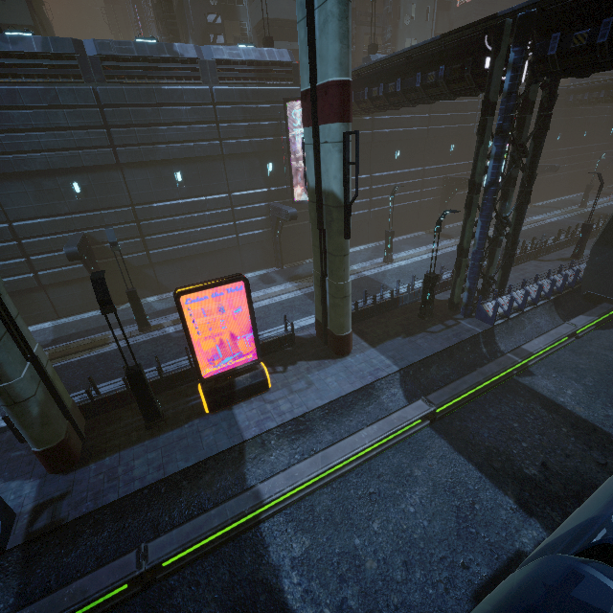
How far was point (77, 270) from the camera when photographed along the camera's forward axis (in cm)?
1848

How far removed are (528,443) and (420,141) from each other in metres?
25.1

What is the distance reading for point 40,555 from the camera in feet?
26.6

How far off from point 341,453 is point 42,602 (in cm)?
811

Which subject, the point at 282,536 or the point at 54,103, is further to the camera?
the point at 54,103

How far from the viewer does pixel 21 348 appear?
344 inches

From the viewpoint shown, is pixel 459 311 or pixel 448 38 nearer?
pixel 448 38

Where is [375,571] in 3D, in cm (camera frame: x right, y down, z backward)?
(177, 676, -782)

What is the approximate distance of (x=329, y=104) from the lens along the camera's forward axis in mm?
9352

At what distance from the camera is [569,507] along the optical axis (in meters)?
8.82

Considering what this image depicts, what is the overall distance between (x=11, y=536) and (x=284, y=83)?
25.1 metres

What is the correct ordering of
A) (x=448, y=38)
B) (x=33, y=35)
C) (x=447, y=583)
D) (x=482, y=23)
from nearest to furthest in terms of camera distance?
1. (x=447, y=583)
2. (x=482, y=23)
3. (x=448, y=38)
4. (x=33, y=35)

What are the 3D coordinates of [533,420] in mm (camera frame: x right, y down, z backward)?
(8505, 4261, -11508)

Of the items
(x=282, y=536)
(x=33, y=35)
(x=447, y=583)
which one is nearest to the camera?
(x=447, y=583)

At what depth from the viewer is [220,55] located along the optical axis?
18.2 metres

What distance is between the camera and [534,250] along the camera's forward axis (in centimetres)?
2202

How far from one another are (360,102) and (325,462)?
19880 mm

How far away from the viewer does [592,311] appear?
16.4m

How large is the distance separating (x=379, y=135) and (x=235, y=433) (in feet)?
79.3

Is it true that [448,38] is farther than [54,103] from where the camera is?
No

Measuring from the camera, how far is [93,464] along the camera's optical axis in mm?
9883

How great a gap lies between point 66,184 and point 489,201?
21.5 metres

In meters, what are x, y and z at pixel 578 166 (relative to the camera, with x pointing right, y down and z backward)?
(35.01, -18.03, -39.38)
